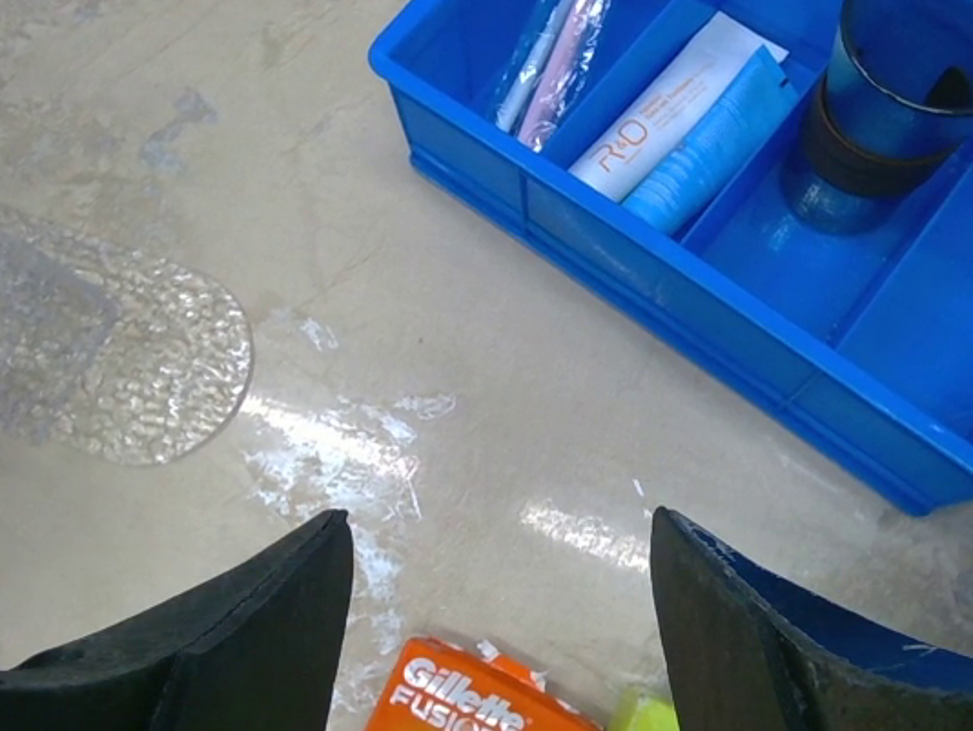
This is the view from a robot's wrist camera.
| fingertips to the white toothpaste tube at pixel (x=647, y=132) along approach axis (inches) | 11 |
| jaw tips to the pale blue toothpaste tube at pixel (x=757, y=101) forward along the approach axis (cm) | 30 |
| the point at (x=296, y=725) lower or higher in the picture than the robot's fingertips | lower |
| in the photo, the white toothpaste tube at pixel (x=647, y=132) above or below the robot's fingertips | above |
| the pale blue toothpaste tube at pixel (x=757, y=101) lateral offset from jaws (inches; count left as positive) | -5 |
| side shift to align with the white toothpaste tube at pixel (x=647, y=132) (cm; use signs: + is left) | -7 |
